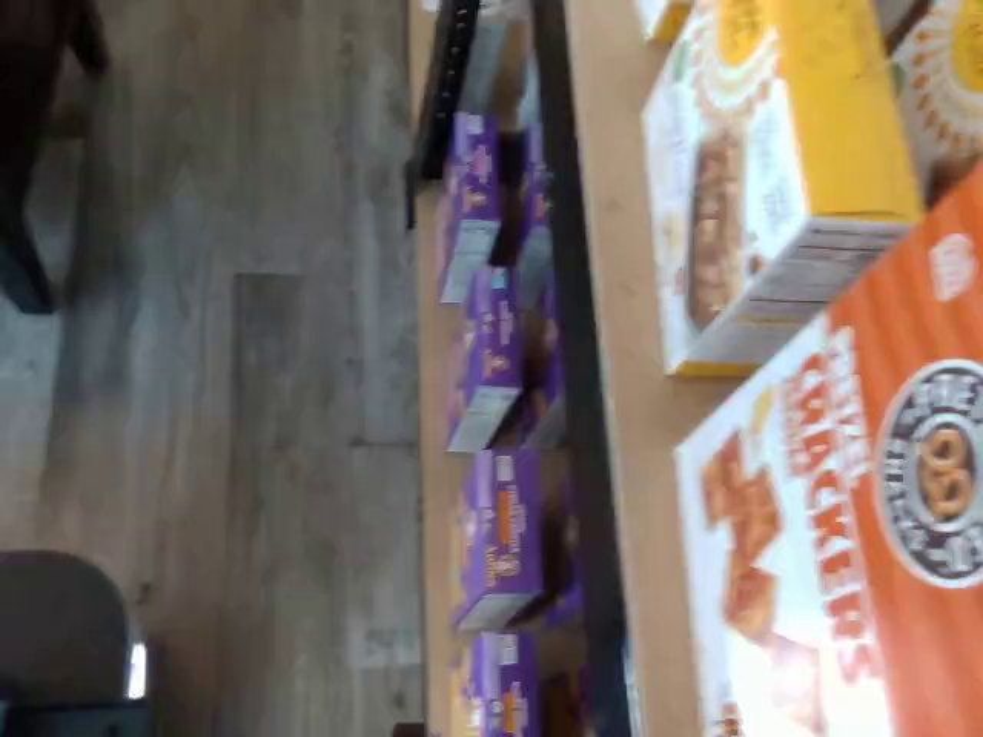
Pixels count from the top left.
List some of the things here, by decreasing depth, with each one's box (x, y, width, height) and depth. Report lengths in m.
dark wooden furniture: [0, 0, 109, 313], 1.027 m
purple box: [522, 273, 43, 177], 1.009 m
purple box: [436, 112, 66, 192], 0.986 m
purple box: [518, 123, 33, 187], 0.981 m
purple box: [447, 267, 75, 186], 0.923 m
purple box: [455, 450, 89, 181], 0.863 m
purple box: [452, 634, 90, 103], 0.804 m
yellow and white box: [892, 0, 91, 203], 0.428 m
yellow and white box: [642, 0, 281, 376], 0.334 m
orange cracker box: [676, 164, 307, 573], 0.283 m

